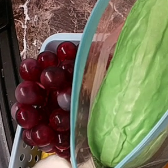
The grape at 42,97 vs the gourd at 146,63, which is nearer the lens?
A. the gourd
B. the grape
A. the gourd
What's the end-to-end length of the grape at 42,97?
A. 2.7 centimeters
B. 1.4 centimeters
A. 2.7 centimeters
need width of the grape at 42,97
1.9 centimeters.
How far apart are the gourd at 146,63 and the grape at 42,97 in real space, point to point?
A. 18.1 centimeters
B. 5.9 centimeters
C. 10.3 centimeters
C. 10.3 centimeters
